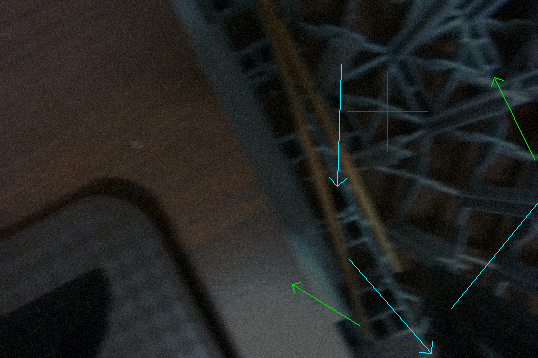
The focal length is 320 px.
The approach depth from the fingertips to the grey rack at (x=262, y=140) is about 61 mm.
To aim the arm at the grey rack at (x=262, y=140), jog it 1 mm to the right and 28 mm up.
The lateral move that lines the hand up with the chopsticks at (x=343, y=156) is 52 mm to the right.
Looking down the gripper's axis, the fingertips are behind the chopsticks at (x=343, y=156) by 118 mm.
